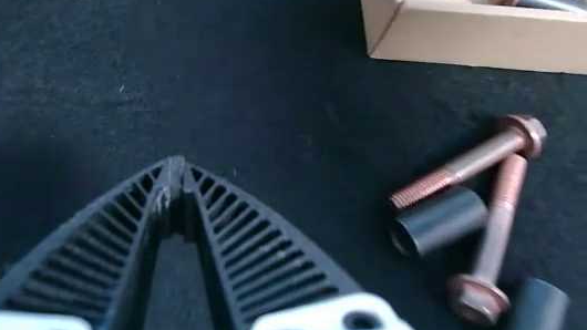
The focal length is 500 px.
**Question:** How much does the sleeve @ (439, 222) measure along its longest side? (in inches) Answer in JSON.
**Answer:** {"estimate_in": 1.4}

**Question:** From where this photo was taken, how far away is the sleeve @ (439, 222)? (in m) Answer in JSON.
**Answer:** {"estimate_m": 0.182}

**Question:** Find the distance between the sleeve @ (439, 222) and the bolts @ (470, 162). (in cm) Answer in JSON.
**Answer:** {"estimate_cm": 3.3}

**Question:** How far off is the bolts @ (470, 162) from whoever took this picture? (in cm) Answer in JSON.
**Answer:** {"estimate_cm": 20.0}

